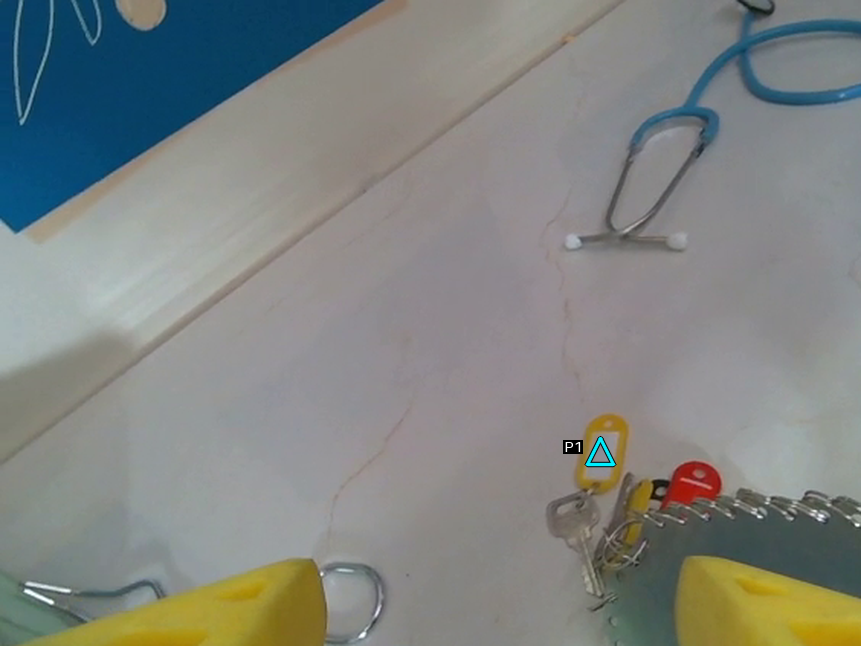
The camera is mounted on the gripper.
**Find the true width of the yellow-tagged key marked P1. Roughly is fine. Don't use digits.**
Two centimetres

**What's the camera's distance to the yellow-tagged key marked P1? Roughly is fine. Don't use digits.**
Thirty-one centimetres

